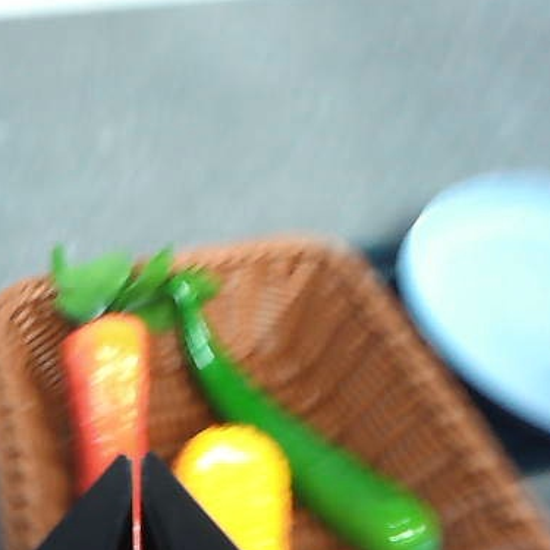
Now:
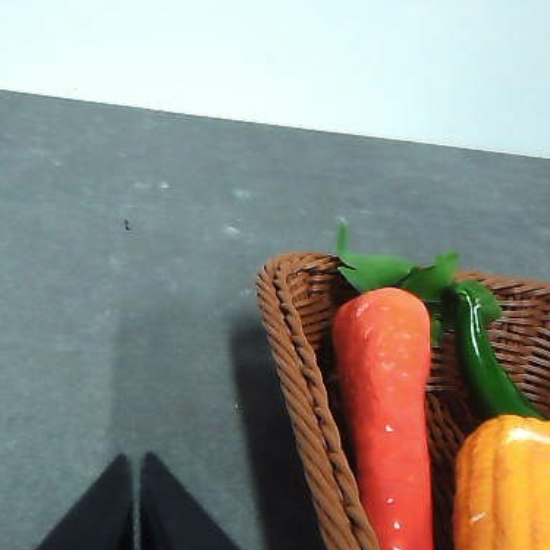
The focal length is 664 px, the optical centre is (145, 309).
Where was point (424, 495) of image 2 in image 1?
hidden
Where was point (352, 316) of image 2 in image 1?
[72, 355]
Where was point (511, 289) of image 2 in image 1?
[230, 262]
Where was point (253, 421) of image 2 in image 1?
hidden
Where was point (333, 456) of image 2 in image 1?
out of view
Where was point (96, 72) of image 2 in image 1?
out of view
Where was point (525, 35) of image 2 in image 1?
out of view
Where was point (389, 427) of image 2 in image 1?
hidden
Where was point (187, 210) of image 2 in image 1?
out of view
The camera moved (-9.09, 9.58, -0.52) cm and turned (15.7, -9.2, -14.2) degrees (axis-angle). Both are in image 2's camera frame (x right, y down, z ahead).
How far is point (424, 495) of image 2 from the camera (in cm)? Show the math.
Match in image 1: hidden, so can't triangulate
Depth ≈ 23.9 cm
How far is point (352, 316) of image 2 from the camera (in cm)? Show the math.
Match in image 1: (72, 355)
Lens distortion: small
With the camera's turn undone = (72, 355) rotated by (-15.7, 9.2, 14.2) degrees = (145, 536)
Shift in y = 536 − 316 = 220 px
Pixels from centre = 536 − 309 = 227 px
Depth = (focal length × move down − pixels from centre × move ahead) / shift = (664 × 9.58 − 227 × (-0.52)) / 220 = (6361.12 − (-118.04)) / 220 = 6479.16 / 220 = 29.5 cm
